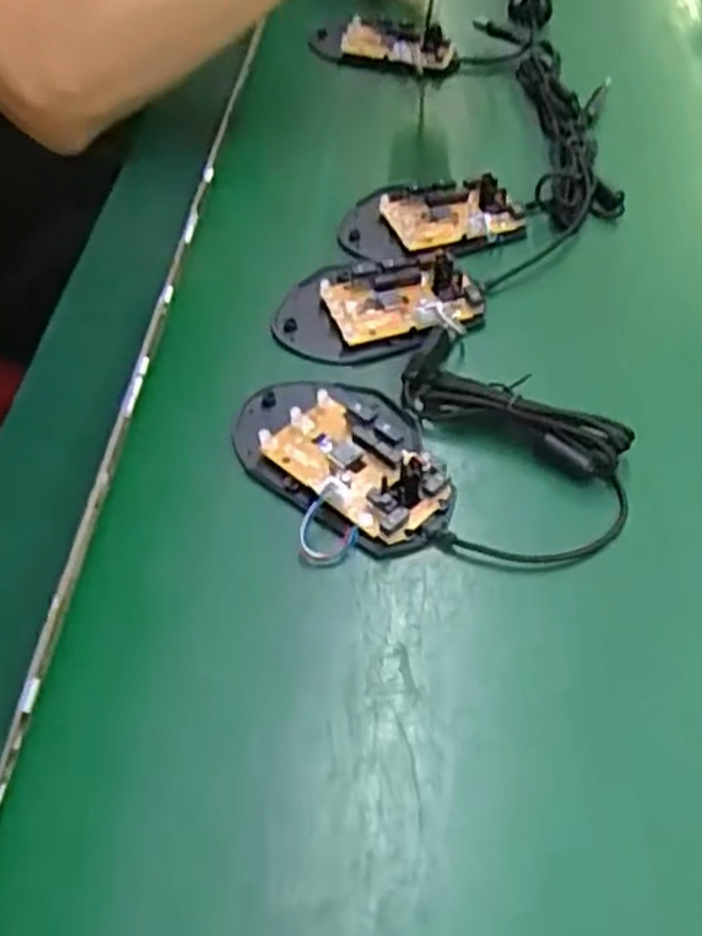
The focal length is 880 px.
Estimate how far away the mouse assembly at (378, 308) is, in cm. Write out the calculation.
Opposite edges: (271, 324), (486, 300)
Physical size ≈ 11.4 cm
Apparent size = √((486 − 271)² + (324 − 300)²) = 216 px
Depth = focal length × physical size ÷ apparent size = 880 × 11.4 ÷ 216 = 46.4 cm
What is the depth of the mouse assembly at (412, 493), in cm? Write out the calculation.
Opposite edges: (238, 462), (619, 467)
Physical size ≈ 16.9 cm
Apparent size = √((619 − 238)² + (467 − 462)²) = 381 px
Depth = focal length × physical size ÷ apparent size = 880 × 16.9 ÷ 381 = 39.0 cm
